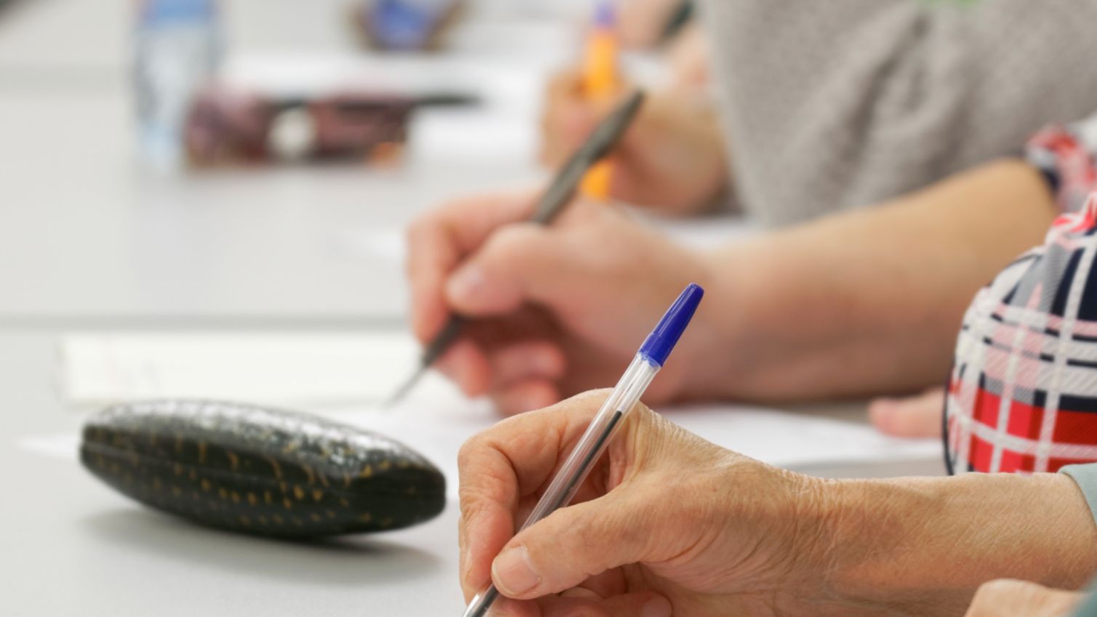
The distance between the lens and the blue pen cap at (x=672, y=325) is 702 millimeters.
From one end to the other, the blue pen cap at (x=672, y=325) is roughly 30 millimeters.
From the image, the width of the blue pen cap at (x=672, y=325) is estimated at 8 millimeters.
The transparent pen barrel at (x=597, y=437) is approximately 8 millimeters in width.
